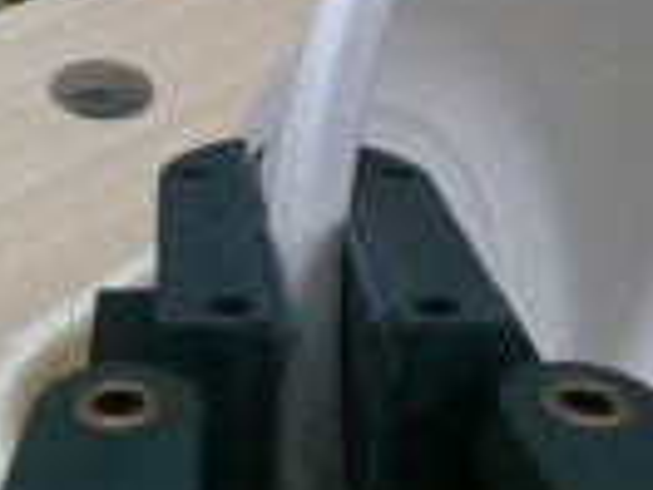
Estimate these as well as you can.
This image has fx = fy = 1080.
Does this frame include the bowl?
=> yes
